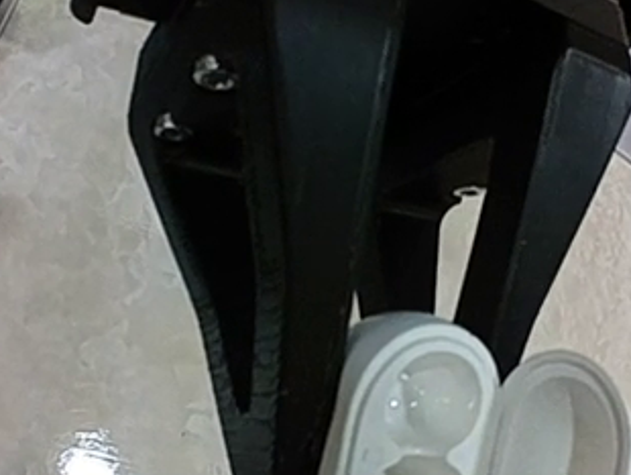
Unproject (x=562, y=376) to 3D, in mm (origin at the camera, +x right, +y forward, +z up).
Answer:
(33, 88, -19)

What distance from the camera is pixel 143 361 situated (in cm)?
40.9

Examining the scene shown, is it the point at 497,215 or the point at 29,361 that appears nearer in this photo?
the point at 497,215

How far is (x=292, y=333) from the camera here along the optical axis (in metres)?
0.086

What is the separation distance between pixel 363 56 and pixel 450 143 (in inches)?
1.55

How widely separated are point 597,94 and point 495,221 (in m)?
0.026

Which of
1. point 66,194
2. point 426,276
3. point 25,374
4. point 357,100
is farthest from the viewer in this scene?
point 66,194

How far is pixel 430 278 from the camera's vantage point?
0.443ft

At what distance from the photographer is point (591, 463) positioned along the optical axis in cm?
8.6

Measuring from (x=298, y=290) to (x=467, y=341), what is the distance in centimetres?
2.3

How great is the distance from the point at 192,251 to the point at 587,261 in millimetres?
622

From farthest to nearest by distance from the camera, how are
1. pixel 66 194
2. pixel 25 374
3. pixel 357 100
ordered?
pixel 66 194 > pixel 25 374 > pixel 357 100

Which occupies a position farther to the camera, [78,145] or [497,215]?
[78,145]

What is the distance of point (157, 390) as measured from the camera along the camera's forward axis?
1.341 feet

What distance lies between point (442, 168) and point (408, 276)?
0.91 inches

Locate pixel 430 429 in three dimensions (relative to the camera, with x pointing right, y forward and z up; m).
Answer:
(0.015, 0.088, -0.025)

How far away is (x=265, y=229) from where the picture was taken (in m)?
0.087

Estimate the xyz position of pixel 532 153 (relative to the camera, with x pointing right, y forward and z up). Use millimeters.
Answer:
(32, 100, 13)

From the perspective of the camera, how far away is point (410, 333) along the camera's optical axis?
8.6cm

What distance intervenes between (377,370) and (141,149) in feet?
0.204

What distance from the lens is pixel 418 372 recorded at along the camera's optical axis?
88 millimetres

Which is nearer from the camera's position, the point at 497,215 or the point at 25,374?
the point at 497,215

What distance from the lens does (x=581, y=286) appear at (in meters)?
0.648
